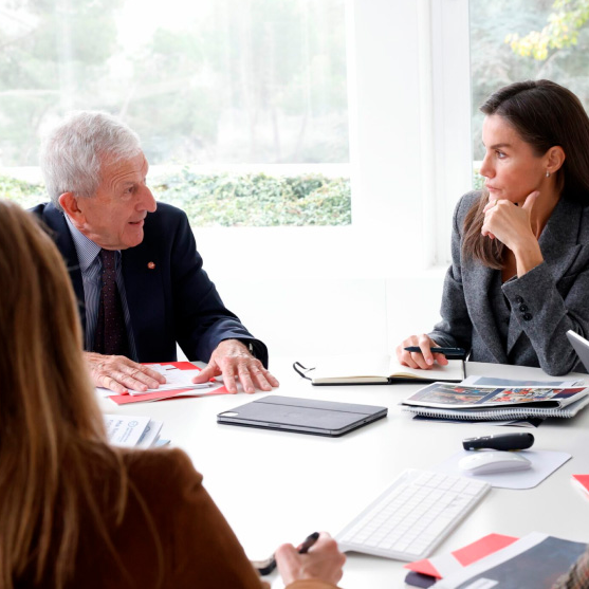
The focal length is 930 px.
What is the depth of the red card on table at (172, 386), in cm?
230.5
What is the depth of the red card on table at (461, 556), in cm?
135.1
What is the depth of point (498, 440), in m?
1.767
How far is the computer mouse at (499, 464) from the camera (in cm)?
167.3
